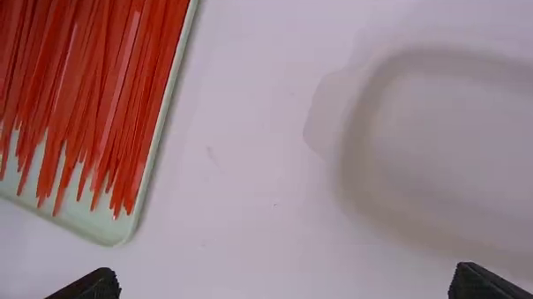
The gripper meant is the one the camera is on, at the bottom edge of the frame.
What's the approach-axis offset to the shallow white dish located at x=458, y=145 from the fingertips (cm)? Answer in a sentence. In the pointing direction, the distance still to close between the jaws and the shallow white dish located at x=458, y=145 is 16.5 centimetres.
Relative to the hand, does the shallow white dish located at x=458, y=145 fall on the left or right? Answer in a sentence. The shallow white dish located at x=458, y=145 is positioned to the gripper's right.
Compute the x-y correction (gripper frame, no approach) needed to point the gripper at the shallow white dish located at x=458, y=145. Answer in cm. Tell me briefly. You'd move 12.9 centimetres right and 3.1 centimetres down.
